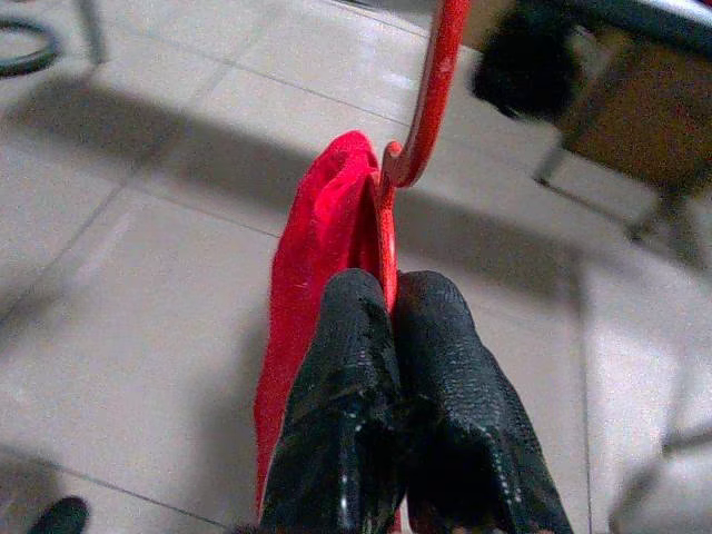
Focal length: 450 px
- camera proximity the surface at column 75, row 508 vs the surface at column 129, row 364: surface at column 75, row 508
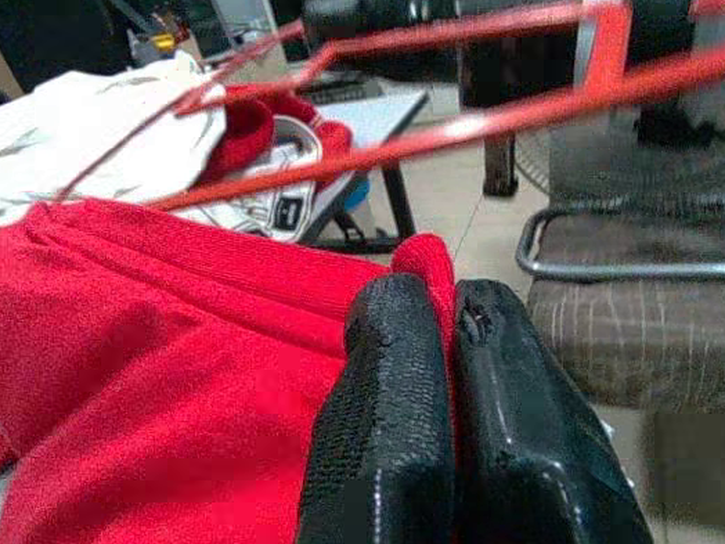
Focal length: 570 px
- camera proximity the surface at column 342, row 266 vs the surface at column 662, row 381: surface at column 342, row 266
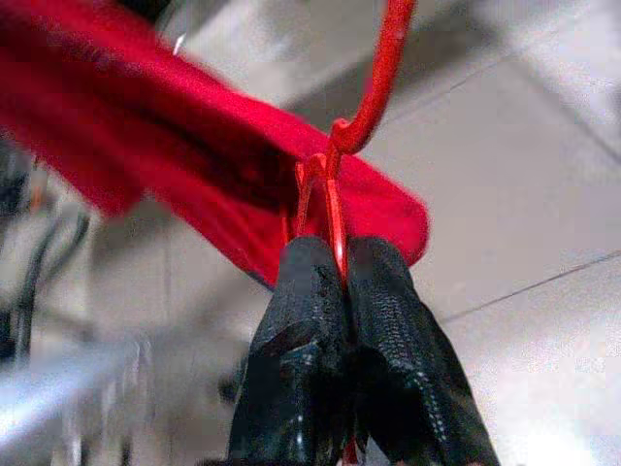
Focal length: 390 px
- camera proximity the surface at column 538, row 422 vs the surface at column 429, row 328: surface at column 429, row 328
